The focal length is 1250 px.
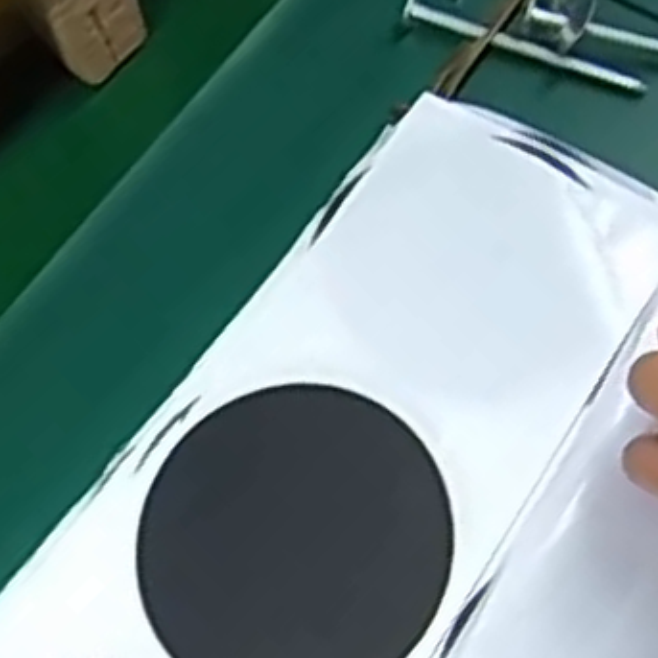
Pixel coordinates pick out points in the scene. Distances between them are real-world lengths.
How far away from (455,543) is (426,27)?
20.4cm

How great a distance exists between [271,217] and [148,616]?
0.534ft

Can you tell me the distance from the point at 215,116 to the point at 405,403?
0.150 m

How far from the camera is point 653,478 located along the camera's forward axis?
34.0 cm

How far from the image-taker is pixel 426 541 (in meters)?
0.395

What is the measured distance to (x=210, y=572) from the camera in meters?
0.400

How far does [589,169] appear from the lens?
1.420 ft

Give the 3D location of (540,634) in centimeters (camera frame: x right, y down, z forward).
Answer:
(6.4, 9.1, 38.8)

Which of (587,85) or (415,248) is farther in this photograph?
(587,85)

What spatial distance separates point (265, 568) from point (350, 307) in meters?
0.087

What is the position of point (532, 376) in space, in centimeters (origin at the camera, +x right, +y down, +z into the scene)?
(6.6, 1.5, 40.8)

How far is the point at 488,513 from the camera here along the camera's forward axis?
1.300ft

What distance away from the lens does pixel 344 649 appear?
0.389 m

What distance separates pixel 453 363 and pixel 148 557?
112 mm

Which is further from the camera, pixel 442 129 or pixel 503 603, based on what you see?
pixel 442 129

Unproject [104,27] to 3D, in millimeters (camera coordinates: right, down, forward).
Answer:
(-87, -116, 480)

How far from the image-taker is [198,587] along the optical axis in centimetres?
39.8

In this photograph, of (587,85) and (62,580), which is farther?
(587,85)

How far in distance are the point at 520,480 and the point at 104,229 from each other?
20.0 centimetres

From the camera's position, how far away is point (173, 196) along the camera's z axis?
0.493m

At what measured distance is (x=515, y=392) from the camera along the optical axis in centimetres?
40.7
